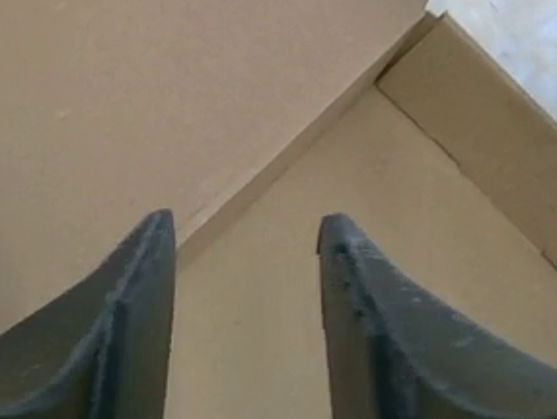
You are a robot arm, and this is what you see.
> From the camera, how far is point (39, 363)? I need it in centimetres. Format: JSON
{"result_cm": 8.1}
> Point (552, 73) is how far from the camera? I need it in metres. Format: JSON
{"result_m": 0.425}
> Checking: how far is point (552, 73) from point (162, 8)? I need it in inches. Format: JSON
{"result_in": 9.3}
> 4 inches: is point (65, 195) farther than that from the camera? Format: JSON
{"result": true}
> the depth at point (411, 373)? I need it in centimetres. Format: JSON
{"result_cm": 7.8}
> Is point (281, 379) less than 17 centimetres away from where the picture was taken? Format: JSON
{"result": false}
